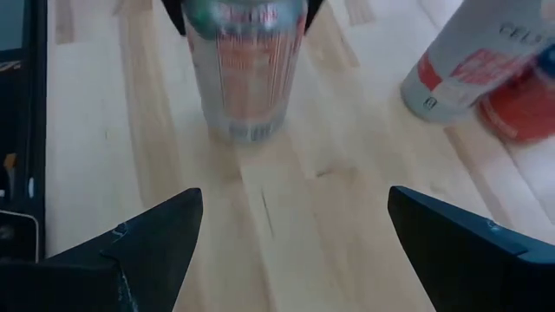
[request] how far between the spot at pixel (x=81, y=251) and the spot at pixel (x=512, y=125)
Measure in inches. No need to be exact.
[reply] about 11 inches
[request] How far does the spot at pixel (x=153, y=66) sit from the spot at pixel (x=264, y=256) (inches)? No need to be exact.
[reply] about 8 inches
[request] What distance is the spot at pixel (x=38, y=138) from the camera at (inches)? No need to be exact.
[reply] about 9 inches
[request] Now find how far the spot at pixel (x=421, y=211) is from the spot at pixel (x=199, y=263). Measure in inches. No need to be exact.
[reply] about 6 inches
